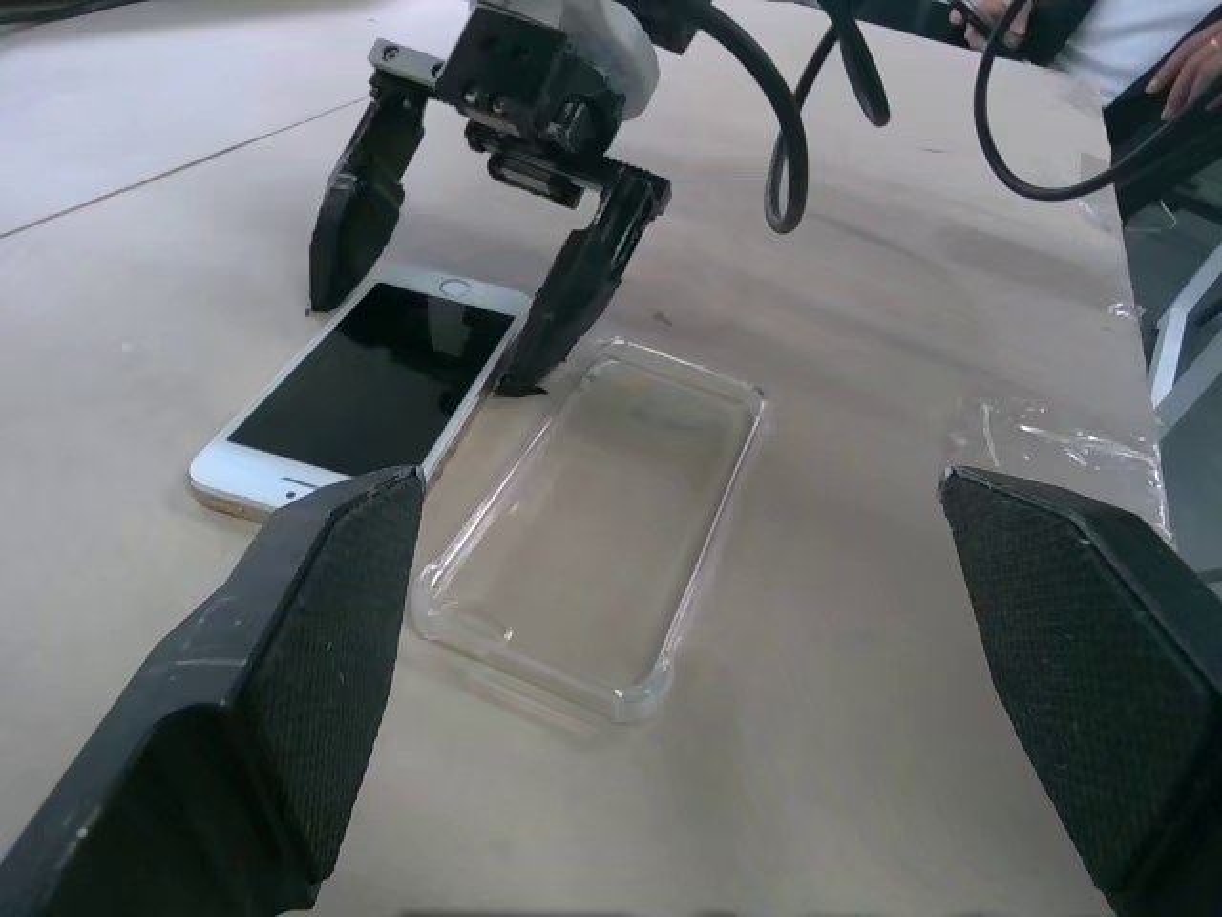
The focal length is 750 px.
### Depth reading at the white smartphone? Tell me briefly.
The white smartphone sits 20.7 centimeters from the camera.

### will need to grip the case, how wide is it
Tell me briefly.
The span of the case from edge to edge is 5.4 centimeters.

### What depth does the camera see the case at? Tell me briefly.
In this image, the depth of the case is roughly 16.4 centimeters.

